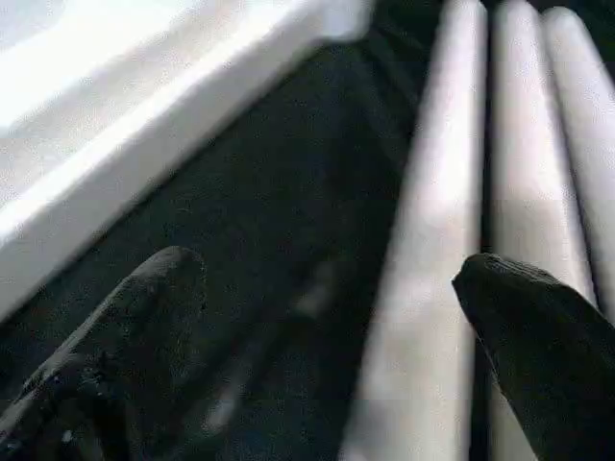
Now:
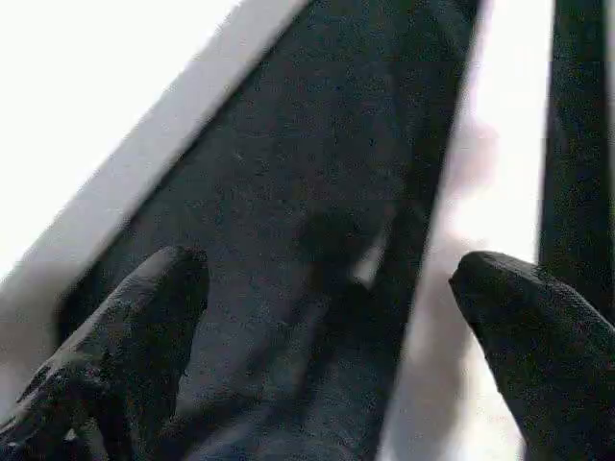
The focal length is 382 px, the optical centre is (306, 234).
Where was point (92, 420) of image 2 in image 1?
on the gripper
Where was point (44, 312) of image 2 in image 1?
out of view
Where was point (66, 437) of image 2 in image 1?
on the gripper
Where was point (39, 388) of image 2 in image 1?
on the gripper
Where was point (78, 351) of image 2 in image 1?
on the gripper
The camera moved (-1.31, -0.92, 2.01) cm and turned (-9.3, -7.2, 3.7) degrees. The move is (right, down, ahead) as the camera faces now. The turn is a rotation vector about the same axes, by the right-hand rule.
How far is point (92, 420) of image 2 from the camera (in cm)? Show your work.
Match in image 1: it moves with the camera, so can't triangulate
Depth by eye ≈ 5.5 cm
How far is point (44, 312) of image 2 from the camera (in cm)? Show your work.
Match in image 1: out of view, so can't triangulate
Depth by eye ≈ 17.1 cm
